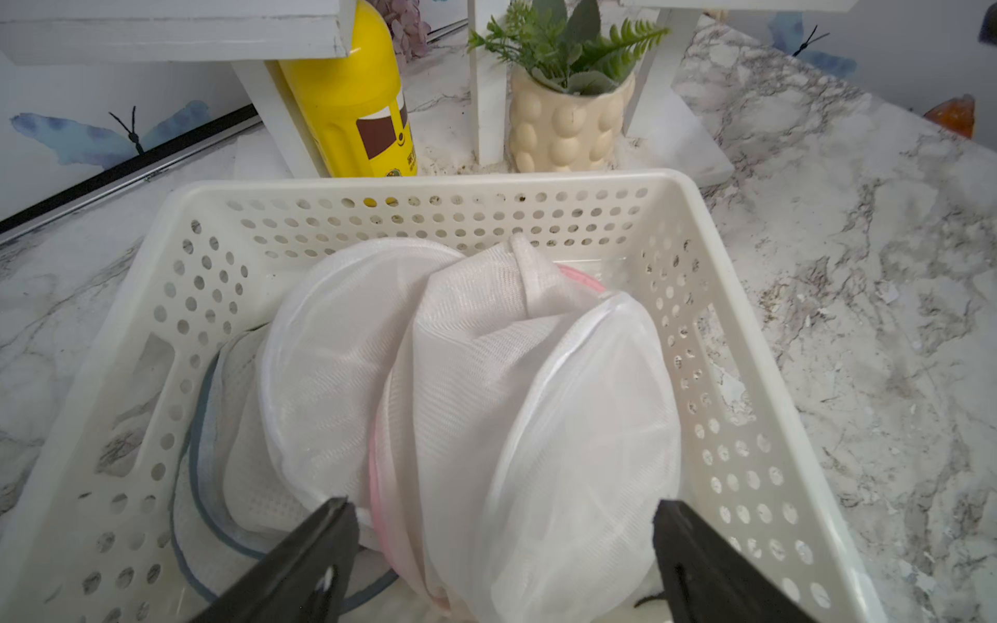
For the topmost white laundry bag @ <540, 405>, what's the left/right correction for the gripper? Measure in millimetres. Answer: right 15
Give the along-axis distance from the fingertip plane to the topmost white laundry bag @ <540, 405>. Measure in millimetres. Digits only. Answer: 49
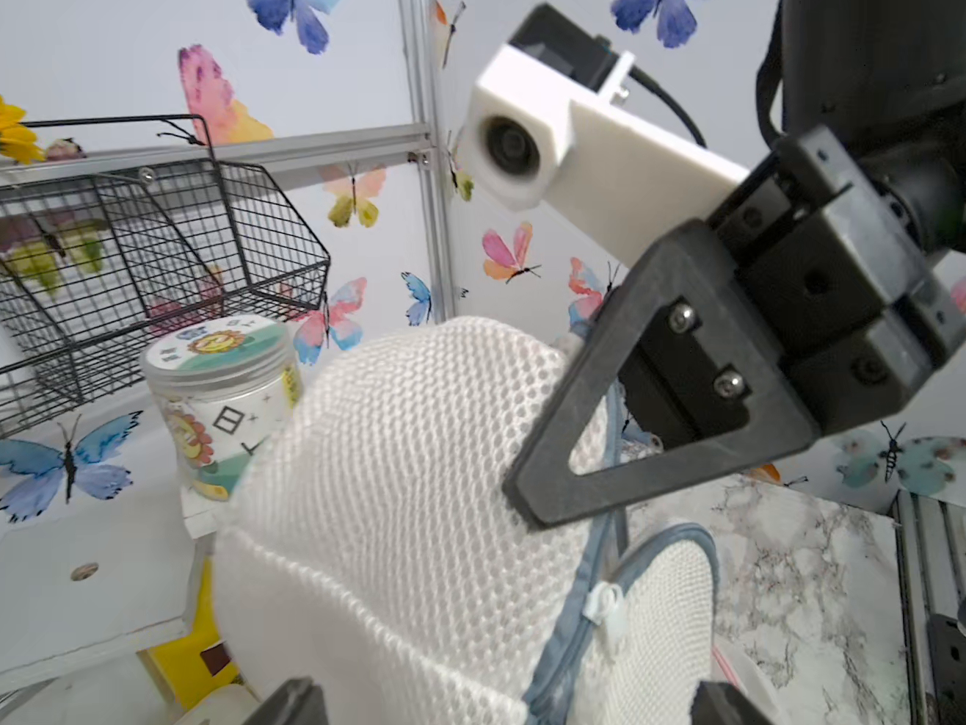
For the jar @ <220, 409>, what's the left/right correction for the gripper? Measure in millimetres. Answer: left 164
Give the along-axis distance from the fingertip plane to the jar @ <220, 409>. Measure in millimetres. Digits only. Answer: 196
